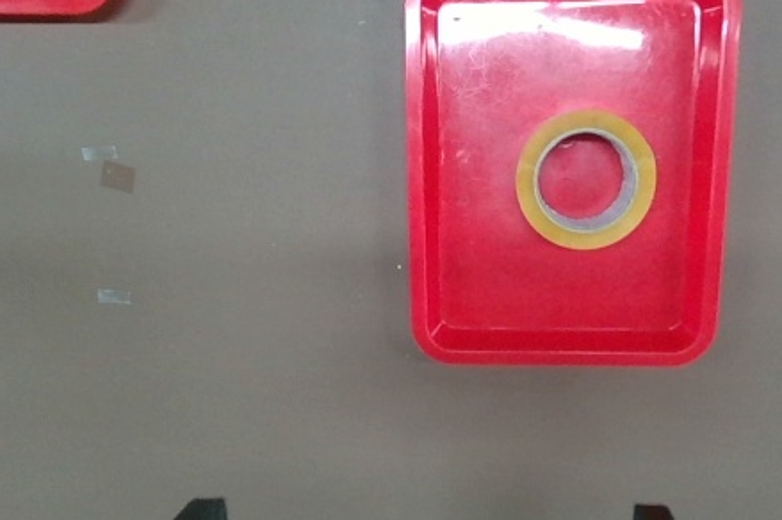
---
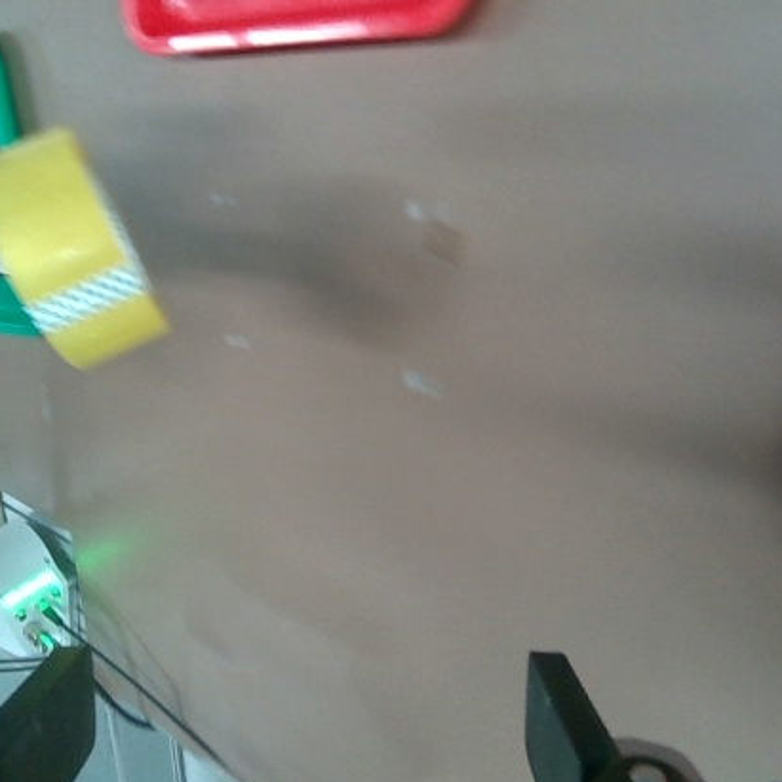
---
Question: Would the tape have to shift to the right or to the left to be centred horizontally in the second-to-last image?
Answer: left

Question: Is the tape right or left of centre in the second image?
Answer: left

